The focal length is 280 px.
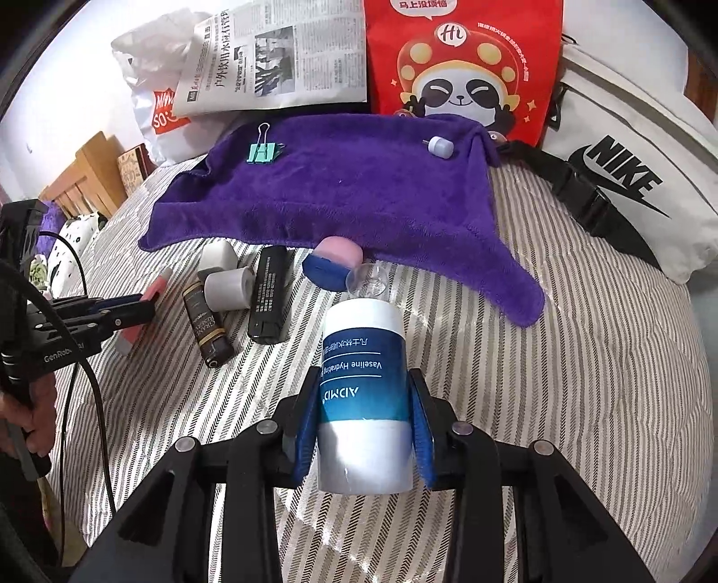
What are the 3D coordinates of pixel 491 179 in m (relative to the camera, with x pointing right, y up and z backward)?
(0.139, 0.137, -0.258)

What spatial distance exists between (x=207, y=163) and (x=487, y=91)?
350mm

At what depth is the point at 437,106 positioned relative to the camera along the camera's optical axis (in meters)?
0.264

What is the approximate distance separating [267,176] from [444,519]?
1.135ft

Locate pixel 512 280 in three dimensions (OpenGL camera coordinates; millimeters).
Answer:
(92, 15, -154)

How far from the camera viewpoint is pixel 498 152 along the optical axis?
26.6cm

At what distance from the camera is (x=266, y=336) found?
0.164 metres

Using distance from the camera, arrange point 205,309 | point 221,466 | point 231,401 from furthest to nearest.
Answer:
1. point 205,309
2. point 231,401
3. point 221,466

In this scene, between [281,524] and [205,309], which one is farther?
[205,309]

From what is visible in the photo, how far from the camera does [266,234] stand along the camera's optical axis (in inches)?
8.25

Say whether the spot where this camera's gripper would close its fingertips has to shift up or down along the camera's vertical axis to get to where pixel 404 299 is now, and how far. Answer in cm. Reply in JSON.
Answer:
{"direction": "up", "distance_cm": 4.0}

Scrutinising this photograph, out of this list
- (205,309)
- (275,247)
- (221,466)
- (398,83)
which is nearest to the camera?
(221,466)

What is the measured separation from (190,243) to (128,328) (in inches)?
4.33

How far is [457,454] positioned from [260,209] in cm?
20.1

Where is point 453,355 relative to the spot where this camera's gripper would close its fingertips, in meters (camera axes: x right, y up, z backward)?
(0.052, 0.006, -0.029)

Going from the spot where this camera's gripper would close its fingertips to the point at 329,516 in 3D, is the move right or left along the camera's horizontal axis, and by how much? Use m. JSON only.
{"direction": "left", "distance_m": 0.019}

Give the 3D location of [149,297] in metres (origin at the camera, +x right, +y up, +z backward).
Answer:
(-0.184, 0.006, -0.183)

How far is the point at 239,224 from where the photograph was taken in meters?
0.208

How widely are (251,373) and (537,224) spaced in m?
0.271

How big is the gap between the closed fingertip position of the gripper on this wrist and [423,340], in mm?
52

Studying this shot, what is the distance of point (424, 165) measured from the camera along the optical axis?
0.873 feet

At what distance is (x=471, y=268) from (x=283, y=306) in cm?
12.9

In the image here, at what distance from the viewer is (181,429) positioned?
0.454 feet

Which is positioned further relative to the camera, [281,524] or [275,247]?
[275,247]

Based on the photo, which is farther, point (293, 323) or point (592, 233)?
point (592, 233)

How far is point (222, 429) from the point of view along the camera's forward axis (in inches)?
5.49

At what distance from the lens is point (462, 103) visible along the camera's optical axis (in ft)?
0.828
